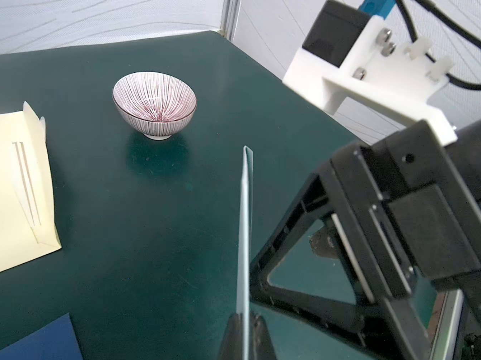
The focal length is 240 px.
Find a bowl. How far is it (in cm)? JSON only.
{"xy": [155, 100], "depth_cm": 38.1}
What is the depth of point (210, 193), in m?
0.336
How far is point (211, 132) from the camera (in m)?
0.414
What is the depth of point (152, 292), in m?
0.245
